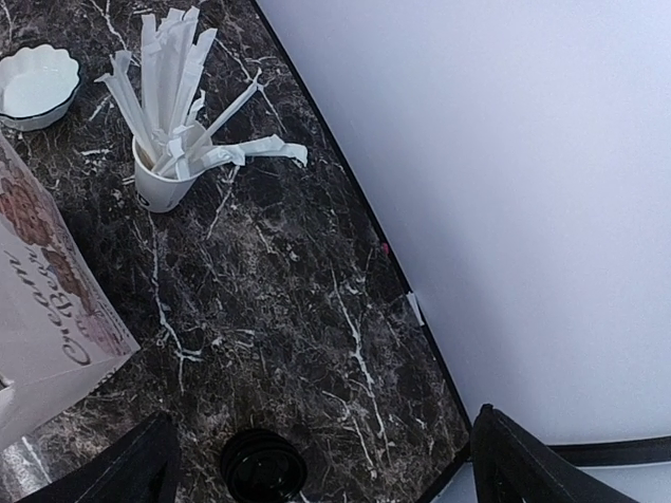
Prompt: Farther one, the surface at (365,64) or the surface at (501,63)?
Response: In this photo, of the surface at (365,64) and the surface at (501,63), the more distant one is the surface at (365,64).

Prompt: Is it the surface at (293,97) or the surface at (91,87) that's farther from the camera?
Response: Of the surface at (293,97) and the surface at (91,87), the more remote from the camera is the surface at (293,97).

Prompt: what's the real distance the surface at (91,87) to the surface at (293,97)
Roughly is fine.
Response: The real-world distance between the surface at (91,87) and the surface at (293,97) is approximately 14 inches.

Prompt: What's the camera depth reading for the surface at (598,94)? Roughly is fine.
Response: The depth at the surface at (598,94) is 13 inches.

